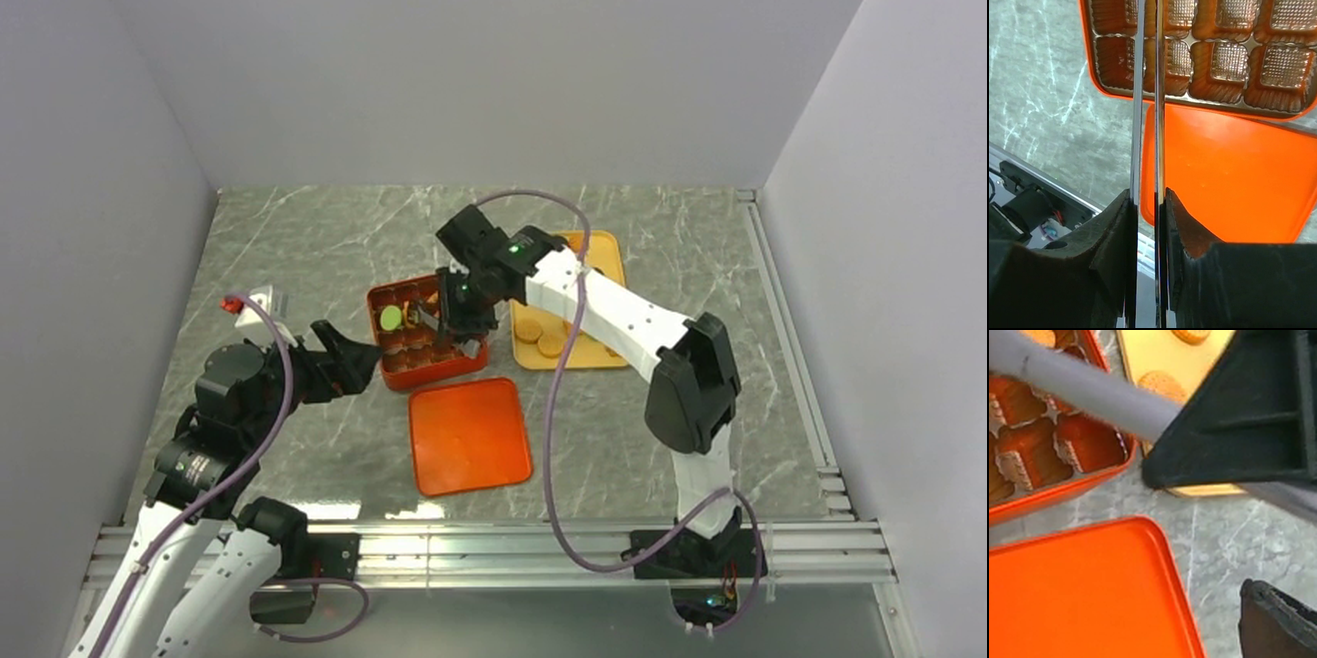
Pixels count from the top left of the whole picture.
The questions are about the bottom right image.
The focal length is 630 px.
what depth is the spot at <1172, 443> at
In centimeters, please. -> 27.1 cm
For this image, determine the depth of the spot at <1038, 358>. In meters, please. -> 0.308 m
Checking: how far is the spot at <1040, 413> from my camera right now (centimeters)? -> 40.2 cm
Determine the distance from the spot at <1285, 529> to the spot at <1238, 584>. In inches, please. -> 3.2 in
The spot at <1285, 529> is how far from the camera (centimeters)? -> 56.6 cm
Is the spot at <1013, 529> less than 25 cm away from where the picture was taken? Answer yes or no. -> No
